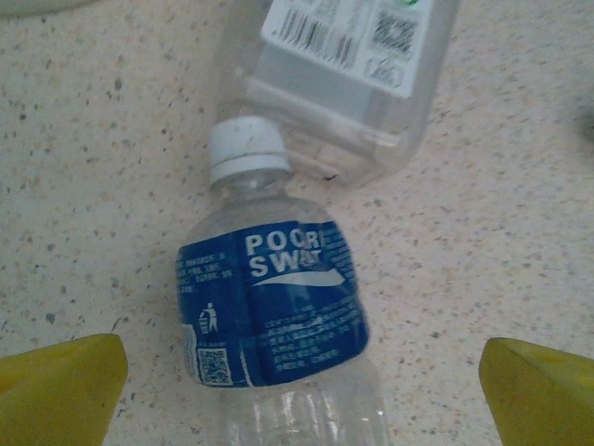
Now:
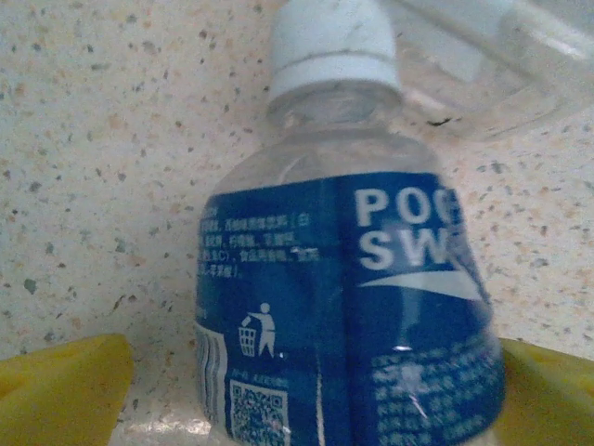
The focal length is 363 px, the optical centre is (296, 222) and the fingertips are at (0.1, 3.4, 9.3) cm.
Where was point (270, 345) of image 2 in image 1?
[215, 325]
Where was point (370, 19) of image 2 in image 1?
[259, 132]
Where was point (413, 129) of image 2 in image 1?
[316, 183]
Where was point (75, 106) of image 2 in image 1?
[77, 188]
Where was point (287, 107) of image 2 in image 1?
[221, 186]
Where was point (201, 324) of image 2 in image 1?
[181, 322]
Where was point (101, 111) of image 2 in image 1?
[95, 190]
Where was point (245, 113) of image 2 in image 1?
[197, 182]
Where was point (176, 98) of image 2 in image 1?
[148, 177]
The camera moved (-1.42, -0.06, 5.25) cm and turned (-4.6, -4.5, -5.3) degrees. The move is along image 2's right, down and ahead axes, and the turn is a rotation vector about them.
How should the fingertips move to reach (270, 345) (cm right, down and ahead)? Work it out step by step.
Match in image 1: (215, 325)
Lens distortion: small
With the camera's turn undone = (215, 325) rotated by (4.6, 4.5, 5.3) degrees = (238, 287)
Parallax in y = 287 − 345 = -58 px
Pixels from centre = 287 − 222 = 65 px
Depth = (focal length × move down − pixels from centre × move ahead) ÷ parallax = (363 × (-0.06) − 65 × 5.25) ÷ (-58) = (-21.78 − 341.25) ÷ (-58) = -363.03 ÷ (-58) = 6.3 cm
Right of the camera = (x − centre x) × depth ÷ focal length = (270 − 296) × 6.3 ÷ 363 = -0.5 cm
Down from the camera = (y − centre y) × depth ÷ focal length = (345 − 222) × 6.3 ÷ 363 = 2.1 cm
From the fingertips = (right, down, depth) − fingertips = (-0.5, 2.1, 6.3) − (0.1, 3.4, 9.3) = (-0.6, -1.3, -3.0) cm
Would closing now pinch that exact spot? no
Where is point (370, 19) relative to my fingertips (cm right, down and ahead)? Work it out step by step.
Match in image 1: (259, 132)
Lens distortion: small
With the camera's turn undone = (259, 132) rotated by (4.6, 4.5, 5.3) degrees = (297, 99)
Parallax in y = 99 − 19 = 80 px
Pixels from centre = 99 − 222 = -123 px
Depth = (focal length × move down − pixels from centre × move ahead) ÷ parallax = (363 × (-0.06) − (-123) × 5.25) ÷ 80 = (-21.78 − (-645.75)) ÷ 80 = 623.97 ÷ 80 = 7.8 cm
Right of the camera = (x − centre x) × depth ÷ focal length = (370 − 296) × 7.8 ÷ 363 = 1.6 cm
Down from the camera = (y − centre y) × depth ÷ focal length = (19 − 222) × 7.8 ÷ 363 = -4.4 cm
From the fingertips = (right, down, depth) − fingertips = (1.6, -4.4, 7.8) − (0.1, 3.4, 9.3) = (1.5, -7.8, -1.5) cm
Would closing now pinch that exact spot? no
